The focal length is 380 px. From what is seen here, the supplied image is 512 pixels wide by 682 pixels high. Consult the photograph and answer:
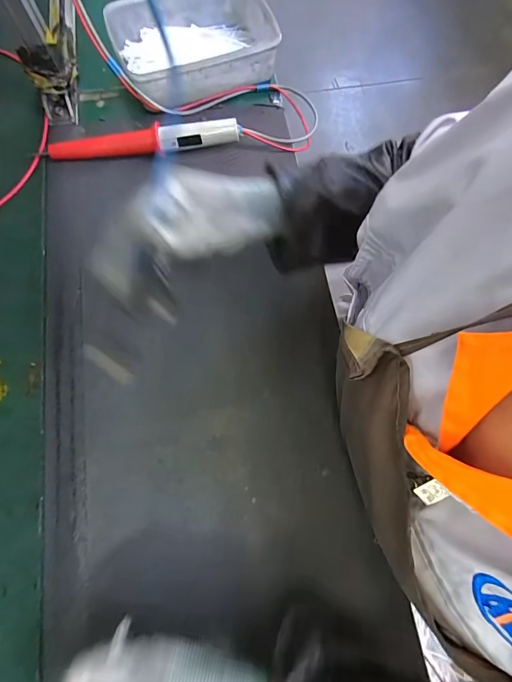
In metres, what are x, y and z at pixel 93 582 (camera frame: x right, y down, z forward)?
(-0.153, 0.226, 0.384)

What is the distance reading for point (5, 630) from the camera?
0.378 m

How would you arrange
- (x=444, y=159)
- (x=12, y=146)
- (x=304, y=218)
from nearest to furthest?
(x=444, y=159) → (x=304, y=218) → (x=12, y=146)

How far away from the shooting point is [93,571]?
1.271 feet

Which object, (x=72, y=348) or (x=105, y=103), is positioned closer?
(x=72, y=348)

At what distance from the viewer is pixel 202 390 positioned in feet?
1.465

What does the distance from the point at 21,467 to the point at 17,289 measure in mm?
205

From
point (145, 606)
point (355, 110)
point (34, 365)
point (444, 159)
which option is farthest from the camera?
point (355, 110)

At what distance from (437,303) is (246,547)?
31.4 cm

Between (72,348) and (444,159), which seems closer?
(444,159)

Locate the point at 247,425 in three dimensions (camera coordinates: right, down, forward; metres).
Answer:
(-0.009, 0.093, 0.434)

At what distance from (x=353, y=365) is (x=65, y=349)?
33.5 cm

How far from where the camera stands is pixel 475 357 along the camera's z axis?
0.191 m

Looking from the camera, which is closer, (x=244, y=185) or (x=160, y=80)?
(x=244, y=185)

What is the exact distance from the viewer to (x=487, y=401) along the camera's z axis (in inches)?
7.46

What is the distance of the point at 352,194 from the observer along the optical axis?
345mm

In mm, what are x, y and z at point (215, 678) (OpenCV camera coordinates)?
(-28, 242, 297)

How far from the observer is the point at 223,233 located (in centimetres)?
27.2

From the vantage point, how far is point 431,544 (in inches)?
8.67

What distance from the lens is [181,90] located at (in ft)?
1.637

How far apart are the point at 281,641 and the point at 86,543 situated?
0.204m

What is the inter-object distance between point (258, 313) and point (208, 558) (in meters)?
0.261

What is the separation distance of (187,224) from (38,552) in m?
0.358
